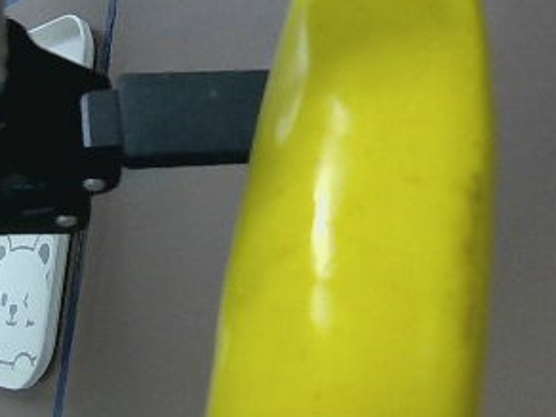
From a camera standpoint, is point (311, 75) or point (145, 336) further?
point (145, 336)

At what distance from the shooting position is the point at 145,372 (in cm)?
50.0

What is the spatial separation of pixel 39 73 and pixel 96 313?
383mm

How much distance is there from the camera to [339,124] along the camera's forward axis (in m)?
0.131

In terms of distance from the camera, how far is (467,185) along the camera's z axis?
12.9cm

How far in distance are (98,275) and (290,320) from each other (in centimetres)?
44.9

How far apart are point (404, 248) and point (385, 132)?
0.018 m

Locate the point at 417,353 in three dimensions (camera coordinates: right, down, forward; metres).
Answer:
(0.019, 0.019, 0.119)

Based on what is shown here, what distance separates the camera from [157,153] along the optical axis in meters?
0.190

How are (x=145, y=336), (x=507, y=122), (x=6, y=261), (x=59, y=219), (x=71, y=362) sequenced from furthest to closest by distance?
(x=6, y=261) > (x=71, y=362) > (x=145, y=336) > (x=507, y=122) > (x=59, y=219)

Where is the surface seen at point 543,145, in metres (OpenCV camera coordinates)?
(0.102, -0.024, 0.345)

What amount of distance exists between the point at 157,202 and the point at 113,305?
71 mm

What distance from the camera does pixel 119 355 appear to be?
52.2 cm

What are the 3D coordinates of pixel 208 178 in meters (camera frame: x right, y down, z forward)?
(-0.039, -0.017, 0.492)

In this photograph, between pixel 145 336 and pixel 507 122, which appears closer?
pixel 507 122

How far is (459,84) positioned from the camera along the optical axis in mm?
133

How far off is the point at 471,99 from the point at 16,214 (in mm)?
113

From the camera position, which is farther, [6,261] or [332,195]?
[6,261]

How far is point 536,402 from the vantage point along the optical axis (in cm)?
32.8

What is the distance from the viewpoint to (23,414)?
1.935 ft

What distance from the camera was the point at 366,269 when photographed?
0.122 metres

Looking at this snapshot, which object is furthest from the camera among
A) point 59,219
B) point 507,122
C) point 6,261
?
point 6,261
